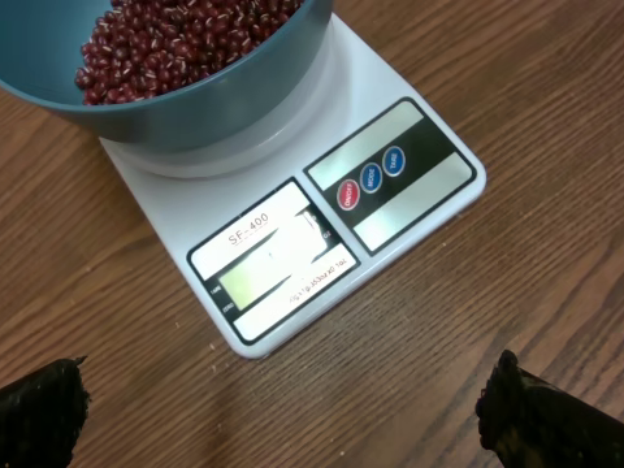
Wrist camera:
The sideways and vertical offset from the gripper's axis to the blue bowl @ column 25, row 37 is thirteen centimetres left and seven centimetres up.
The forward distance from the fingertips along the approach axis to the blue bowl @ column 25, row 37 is fifteen centimetres.
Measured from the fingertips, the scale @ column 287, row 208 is twelve centimetres away.
